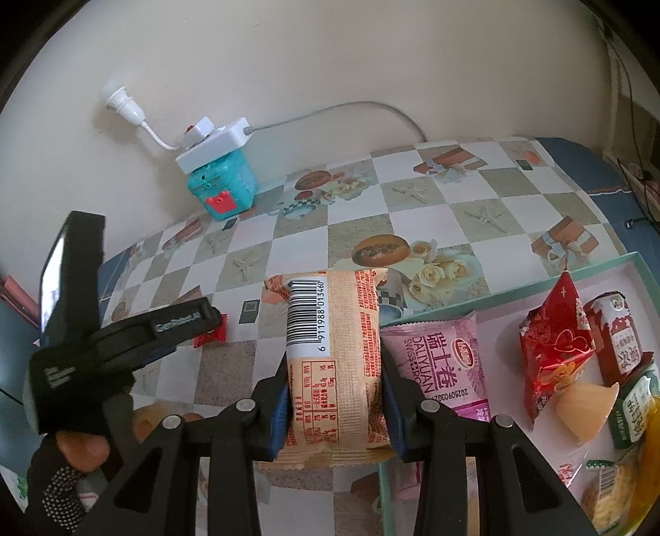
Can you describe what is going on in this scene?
A black gripper is holding up a wrapped snack over a table with a checked, picture-printed cover. Other packaged snacks lie in a tray on the right, and a second black gripper device, held by a hand, is on the left. A power strip with things plugged in sits on a small box near the wall.

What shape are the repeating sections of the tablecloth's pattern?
Squares

I want to know how far the teal-rimmed tray at 502,337 is from the camera.
5.9 inches

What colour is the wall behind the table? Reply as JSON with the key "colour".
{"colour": "off-white"}

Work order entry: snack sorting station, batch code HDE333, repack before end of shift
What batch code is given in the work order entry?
HDE333

